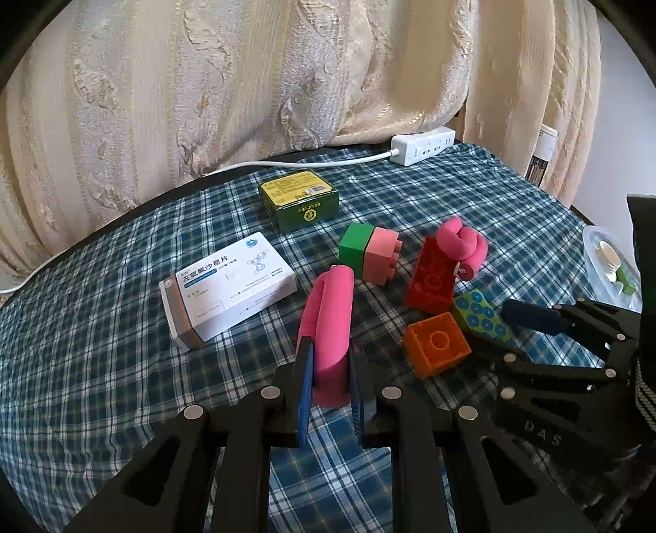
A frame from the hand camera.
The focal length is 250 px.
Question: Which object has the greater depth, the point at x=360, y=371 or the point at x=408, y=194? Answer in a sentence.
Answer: That would be the point at x=408, y=194.

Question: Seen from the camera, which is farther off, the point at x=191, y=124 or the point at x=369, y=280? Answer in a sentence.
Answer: The point at x=191, y=124, it's more distant.

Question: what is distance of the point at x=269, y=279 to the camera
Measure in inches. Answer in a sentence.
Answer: Its depth is about 7.0 inches.

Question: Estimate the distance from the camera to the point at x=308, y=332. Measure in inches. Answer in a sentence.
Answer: The depth is 4.9 inches.

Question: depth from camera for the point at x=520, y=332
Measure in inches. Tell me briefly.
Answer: 6.2 inches, roughly.

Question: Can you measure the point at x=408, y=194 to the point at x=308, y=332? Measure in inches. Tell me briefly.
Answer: Roughly 9.3 inches.

